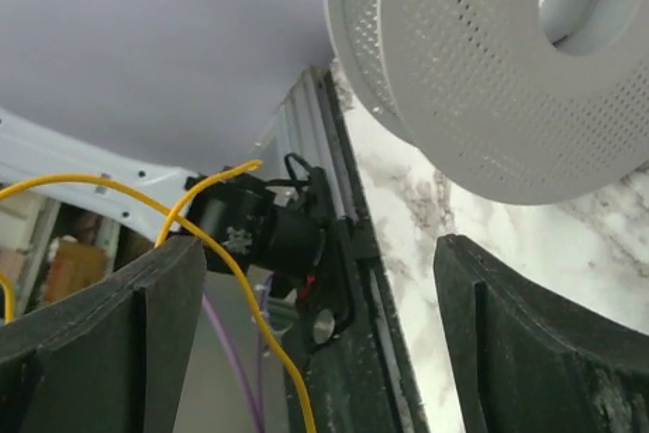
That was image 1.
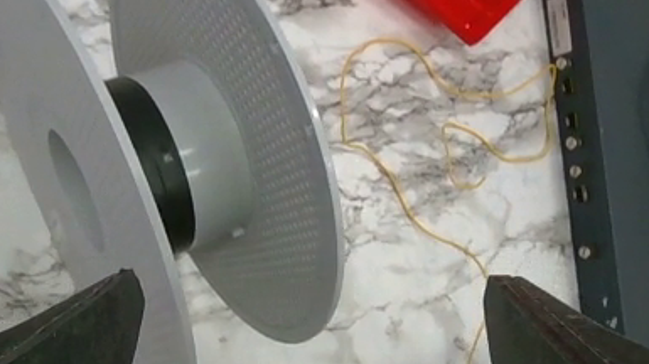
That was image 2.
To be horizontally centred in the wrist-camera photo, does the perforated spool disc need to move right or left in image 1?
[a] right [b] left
b
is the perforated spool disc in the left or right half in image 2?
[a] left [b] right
a
